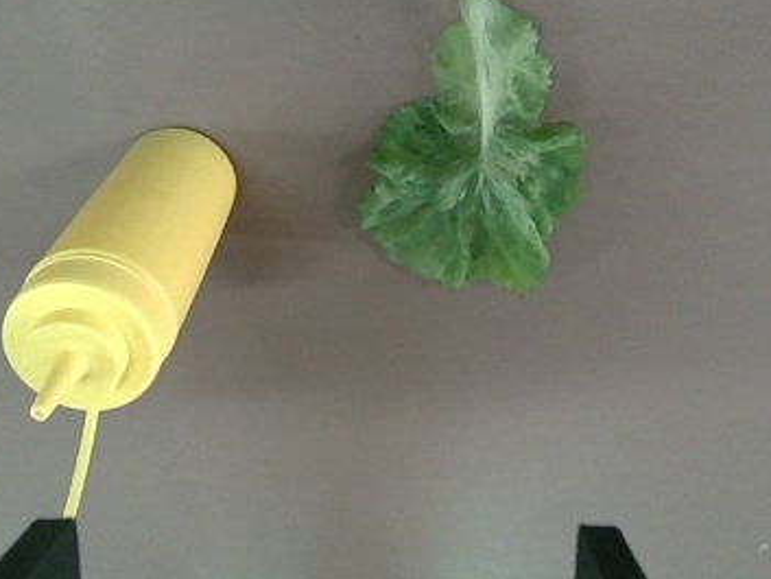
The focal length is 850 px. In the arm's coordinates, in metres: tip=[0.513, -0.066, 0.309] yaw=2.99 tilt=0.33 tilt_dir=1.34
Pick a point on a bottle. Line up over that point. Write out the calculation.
Bottle: pixel (92, 324)
Where the gripper would land: (379, 91)
Error right in the picture ≈ -0.103 m
Error up in the picture ≈ -0.039 m
Picture right, in the arm's axes = (cos(yaw), sin(yaw)) = (cos(2.99), sin(2.99)) = (-0.989, 0.151)
Picture up, in the arm's axes = (-sin(yaw), cos(yaw)) = (-0.151, -0.989)
Move = error right × picture right + error up × picture up = -0.103 × (-0.989, 0.151) + (-0.039) × (-0.151, -0.989) = (0.108, 0.023) m
New position = tip + move = (0.513, -0.066) + (0.108, 0.023) = (0.621, -0.043) m
Length of the move = √(0.108² + 0.023²) = 0.110 m
Already lined up (within 0.02 m)? 0.110 ≥ 0.02, so no
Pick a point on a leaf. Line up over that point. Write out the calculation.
Leaf: pixel (470, 188)
Where the gripper would land: (379, 91)
Error right in the picture ≈ 0.049 m
Error up in the picture ≈ -0.049 m
Picture right, in the arm's axes = (cos(yaw), sin(yaw)) = (cos(2.99), sin(2.99)) = (-0.989, 0.151)
Picture up, in the arm's axes = (-sin(yaw), cos(yaw)) = (-0.151, -0.989)
Move = error right × picture right + error up × picture up = 0.049 × (-0.989, 0.151) + (-0.049) × (-0.151, -0.989) = (-0.041, 0.056) m
New position = tip + move = (0.513, -0.066) + (-0.041, 0.056) = (0.472, -0.010) m
Length of the move = √((-0.041)² + 0.056²) = 0.069 m
Already lined up (within 0.02 m)? 0.069 ≥ 0.02, so no
